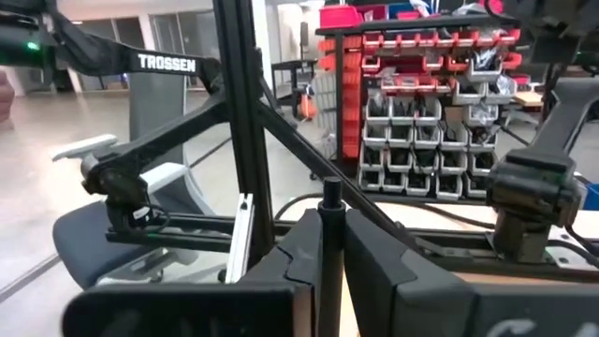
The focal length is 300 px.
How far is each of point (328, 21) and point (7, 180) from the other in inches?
127.28

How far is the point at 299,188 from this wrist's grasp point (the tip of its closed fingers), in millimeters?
2305

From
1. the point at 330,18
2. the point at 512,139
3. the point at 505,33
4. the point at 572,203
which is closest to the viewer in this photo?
the point at 572,203

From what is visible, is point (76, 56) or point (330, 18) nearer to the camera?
point (76, 56)

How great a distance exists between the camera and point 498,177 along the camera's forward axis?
14.49 inches

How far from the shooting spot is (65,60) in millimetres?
380

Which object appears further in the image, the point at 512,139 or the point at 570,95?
the point at 512,139

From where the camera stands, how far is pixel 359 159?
82.46 inches

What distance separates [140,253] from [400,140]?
1.555 m

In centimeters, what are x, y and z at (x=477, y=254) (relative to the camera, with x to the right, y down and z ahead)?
(23.9, 11.4, 40.6)

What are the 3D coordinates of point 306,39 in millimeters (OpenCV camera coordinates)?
(78, -1849, 4280)

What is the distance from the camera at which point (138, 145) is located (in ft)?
1.584

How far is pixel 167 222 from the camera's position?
50.9 centimetres

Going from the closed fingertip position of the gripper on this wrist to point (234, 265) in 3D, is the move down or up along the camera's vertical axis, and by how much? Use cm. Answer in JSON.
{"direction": "down", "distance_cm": 10.1}

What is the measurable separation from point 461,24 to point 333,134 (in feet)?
3.781

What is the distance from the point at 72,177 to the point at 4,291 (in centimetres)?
158.7

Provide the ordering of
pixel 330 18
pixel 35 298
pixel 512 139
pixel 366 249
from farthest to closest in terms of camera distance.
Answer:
pixel 512 139
pixel 330 18
pixel 35 298
pixel 366 249

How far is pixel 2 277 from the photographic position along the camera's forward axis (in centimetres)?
156.5

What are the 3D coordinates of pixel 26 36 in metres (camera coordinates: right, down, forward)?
(-0.326, -0.158, 0.357)

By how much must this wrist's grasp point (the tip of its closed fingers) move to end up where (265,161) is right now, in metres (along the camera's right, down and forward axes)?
(-0.058, -0.030, 0.292)

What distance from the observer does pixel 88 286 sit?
0.860m

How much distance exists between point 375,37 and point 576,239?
5.745 ft

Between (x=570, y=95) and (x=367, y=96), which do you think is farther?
(x=367, y=96)

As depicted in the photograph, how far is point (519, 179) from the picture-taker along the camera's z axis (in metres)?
0.355

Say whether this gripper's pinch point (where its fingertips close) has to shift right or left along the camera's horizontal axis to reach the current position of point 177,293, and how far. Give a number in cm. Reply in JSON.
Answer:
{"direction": "left", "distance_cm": 2.5}

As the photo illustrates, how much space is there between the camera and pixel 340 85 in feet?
7.187

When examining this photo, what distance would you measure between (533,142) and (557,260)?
0.504 feet
